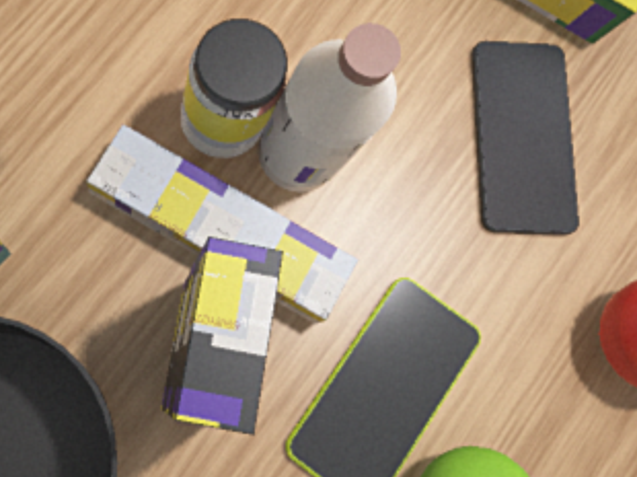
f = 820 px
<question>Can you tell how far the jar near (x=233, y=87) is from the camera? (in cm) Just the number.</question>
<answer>48.6</answer>
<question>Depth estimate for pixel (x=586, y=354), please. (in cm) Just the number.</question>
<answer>62.9</answer>
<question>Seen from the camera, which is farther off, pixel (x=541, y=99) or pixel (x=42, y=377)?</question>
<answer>pixel (x=541, y=99)</answer>
